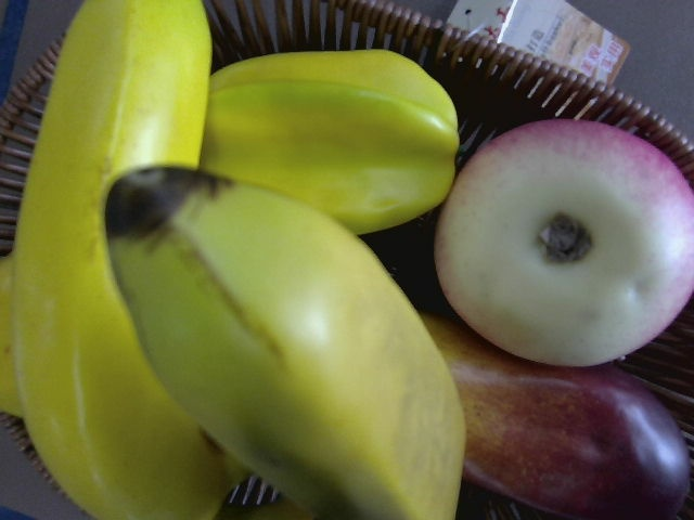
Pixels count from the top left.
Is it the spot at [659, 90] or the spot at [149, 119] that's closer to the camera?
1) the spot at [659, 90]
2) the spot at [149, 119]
2)
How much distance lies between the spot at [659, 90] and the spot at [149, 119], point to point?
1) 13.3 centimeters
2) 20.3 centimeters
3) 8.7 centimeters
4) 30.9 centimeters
2)
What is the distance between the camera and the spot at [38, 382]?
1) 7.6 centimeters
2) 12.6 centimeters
2)
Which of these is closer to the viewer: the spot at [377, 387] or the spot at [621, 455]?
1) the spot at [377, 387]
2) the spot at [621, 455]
1)
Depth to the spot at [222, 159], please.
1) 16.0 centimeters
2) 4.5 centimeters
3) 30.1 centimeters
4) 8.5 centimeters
1)
